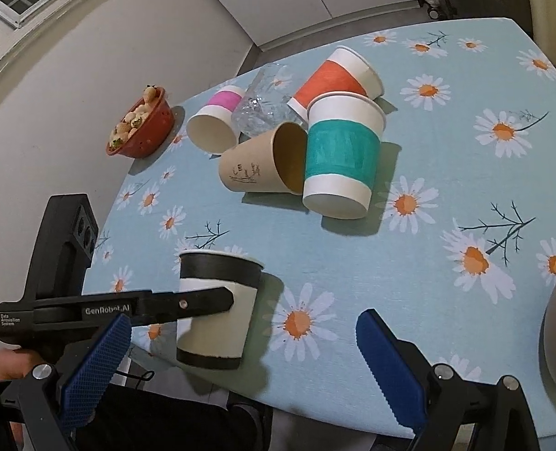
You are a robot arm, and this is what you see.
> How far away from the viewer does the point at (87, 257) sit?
7.7 inches
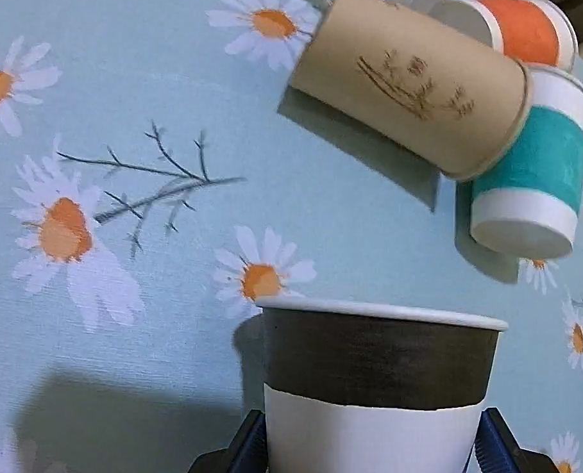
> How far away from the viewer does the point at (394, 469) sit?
3.0 inches
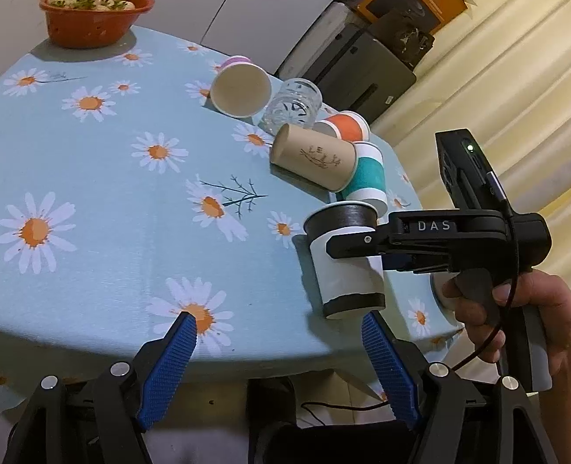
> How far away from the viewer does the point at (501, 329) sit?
5.5 inches
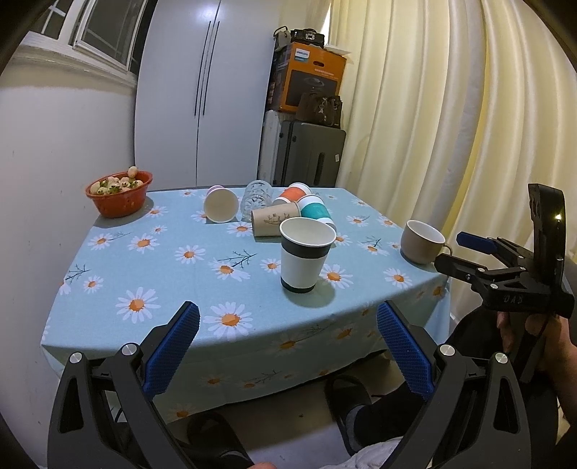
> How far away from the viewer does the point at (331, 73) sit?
49.4 inches
